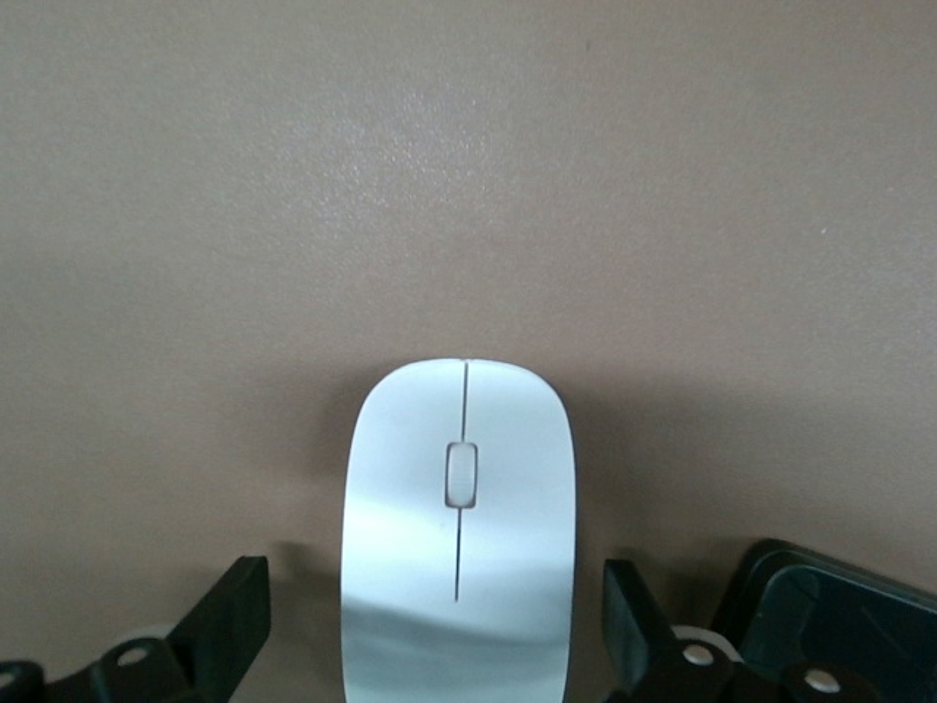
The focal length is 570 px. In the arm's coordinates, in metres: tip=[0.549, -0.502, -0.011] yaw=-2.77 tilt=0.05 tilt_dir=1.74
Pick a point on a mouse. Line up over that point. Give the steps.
Mouse: pixel (457, 513)
Where the gripper would land: (437, 572)
Offset right in the image ≈ 0.007 m
Offset up in the image ≈ 0.026 m
Image right, in the arm's axes = (cos(yaw), sin(yaw)) = (cos(-2.77), sin(-2.77)) = (-0.932, -0.363)
Image up, in the arm's axes = (-sin(yaw), cos(yaw)) = (0.363, -0.932)
Move = offset right × image right + offset up × image up = 0.007 × (-0.932, -0.363) + 0.026 × (0.363, -0.932) = (0.003, -0.027) m
Goal = tip + move = (0.549, -0.502) + (0.003, -0.027) = (0.552, -0.529) m
Distance to move = √(0.003² + (-0.027)²) = 0.027 m
Lined up before moving (within 0.02 m)? 0.027 ≥ 0.02, so no
